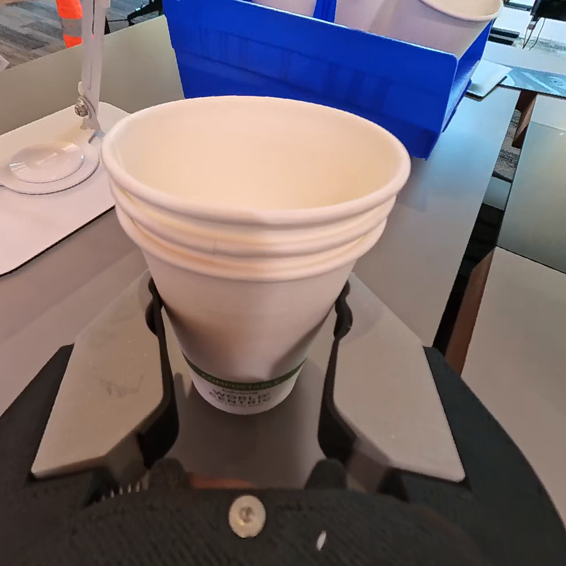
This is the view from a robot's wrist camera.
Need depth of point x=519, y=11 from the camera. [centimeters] 321.0 centimeters.
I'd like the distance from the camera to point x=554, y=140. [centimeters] 40.6 centimeters.
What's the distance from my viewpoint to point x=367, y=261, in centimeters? 25.3 centimeters.
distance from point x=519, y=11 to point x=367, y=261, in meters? 4.310 meters.
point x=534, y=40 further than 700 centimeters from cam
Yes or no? No.
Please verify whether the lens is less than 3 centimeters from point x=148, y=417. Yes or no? No.
